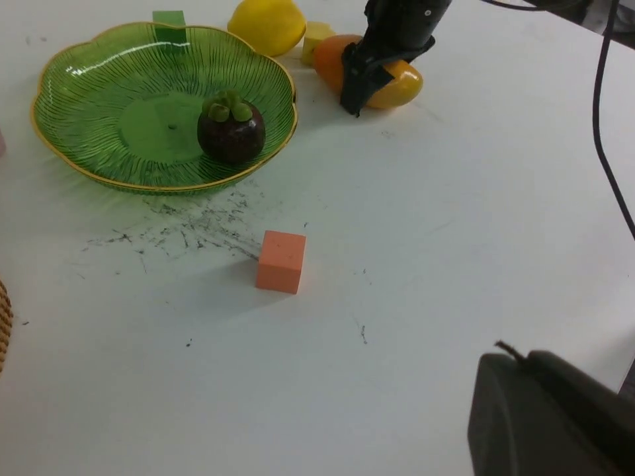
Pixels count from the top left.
Check the photo: how much farther is the spot at <237, 204> than the spot at <187, 305> (millimetres)? Answer in a sentence.
=> Relative to the spot at <187, 305>, the spot at <237, 204> is further back by 73 mm.
Can you tell how far the spot at <224, 320> is from the camera (millimetres)? Answer in a sentence.
=> The range from the camera to the spot at <224, 320> is 474 mm.
Where along the depth axis is the spot at <122, 381>, counting from the camera (millimetres)? Answer in a sentence.
=> The estimated depth of the spot at <122, 381> from the camera is 427 mm.
What is the Euclidean distance between the spot at <449, 293> and the spot at <452, 72> (millimetres)? Answer in a sentence.
=> A string stretched from the spot at <449, 293> to the spot at <452, 72> would measure 316 mm.
